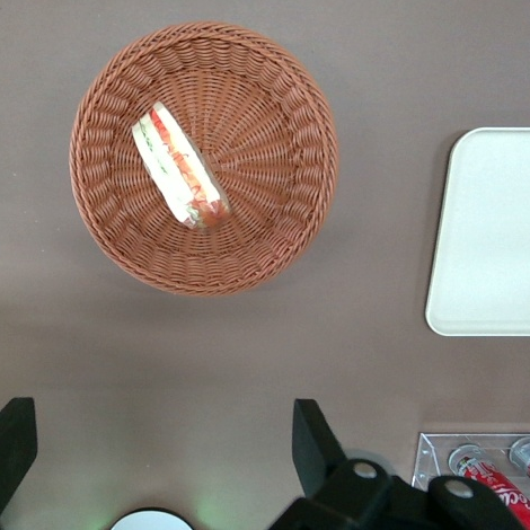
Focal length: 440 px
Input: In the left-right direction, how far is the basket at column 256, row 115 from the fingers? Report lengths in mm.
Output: Right: 79 mm
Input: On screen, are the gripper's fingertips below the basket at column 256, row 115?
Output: Yes
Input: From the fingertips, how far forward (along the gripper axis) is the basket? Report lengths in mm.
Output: Roughly 370 mm
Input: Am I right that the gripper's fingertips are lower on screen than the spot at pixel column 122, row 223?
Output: Yes
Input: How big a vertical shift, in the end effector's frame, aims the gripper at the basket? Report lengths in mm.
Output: Up: 165 mm
